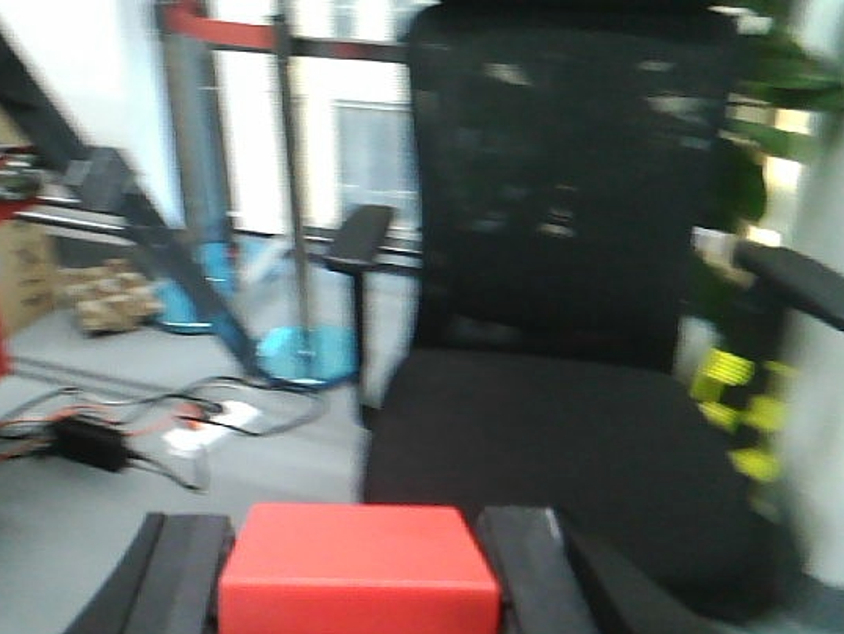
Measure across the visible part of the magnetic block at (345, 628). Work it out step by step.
Real span: about 3.1 cm
Endpoints: (220, 628), (496, 628)
Span in pixels = 496 - 220 = 276 px
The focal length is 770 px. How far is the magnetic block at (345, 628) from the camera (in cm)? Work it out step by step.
Distance from the camera = focal length * real span / span in pixels = 770 * 3.1 / 276 = 8.6 cm
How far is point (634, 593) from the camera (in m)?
0.087
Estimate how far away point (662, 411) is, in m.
1.132
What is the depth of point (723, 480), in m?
0.994
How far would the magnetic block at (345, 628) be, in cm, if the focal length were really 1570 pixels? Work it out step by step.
Distance from the camera = focal length * real span / span in pixels = 1570 * 3.1 / 276 = 17.6 cm
